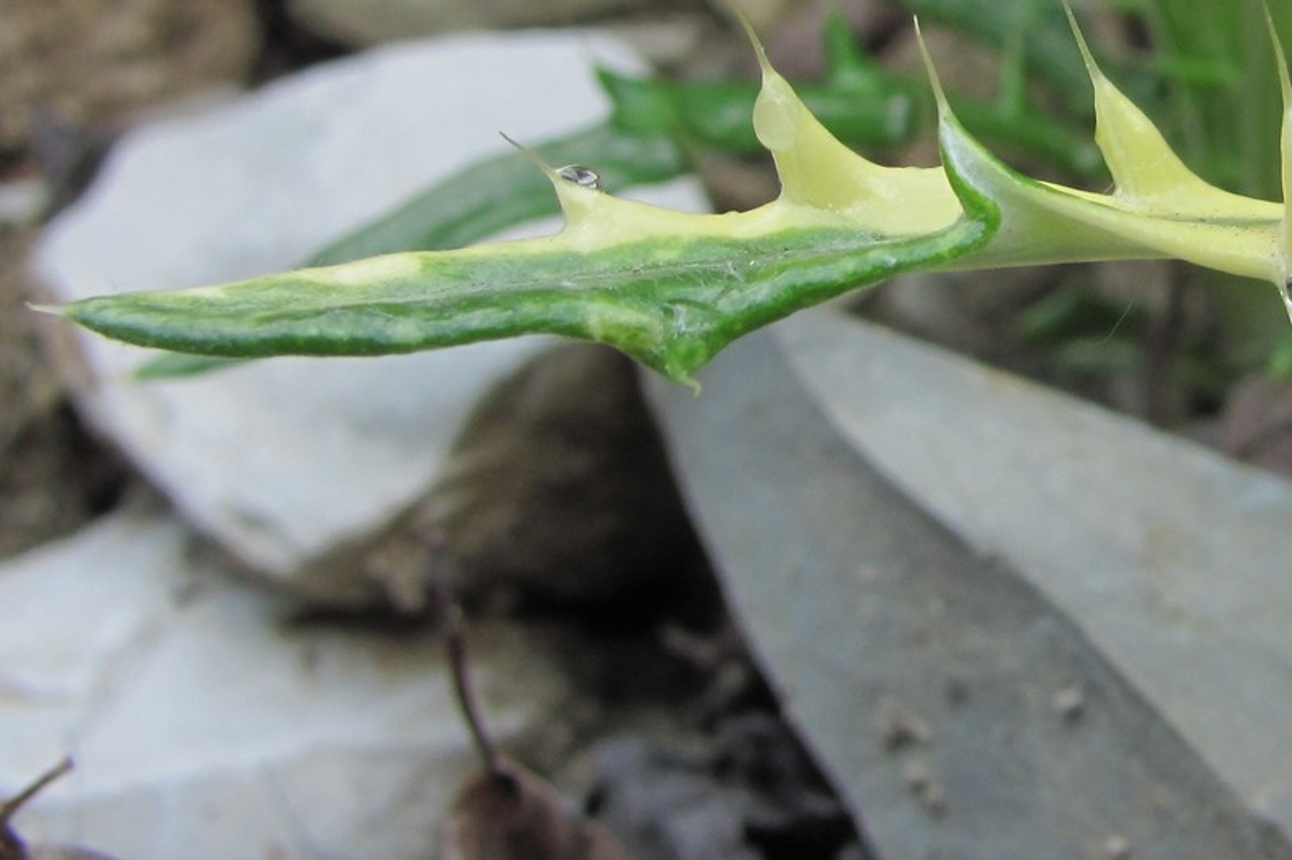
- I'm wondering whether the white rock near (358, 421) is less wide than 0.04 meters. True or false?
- False
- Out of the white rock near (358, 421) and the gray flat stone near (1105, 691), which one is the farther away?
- The white rock
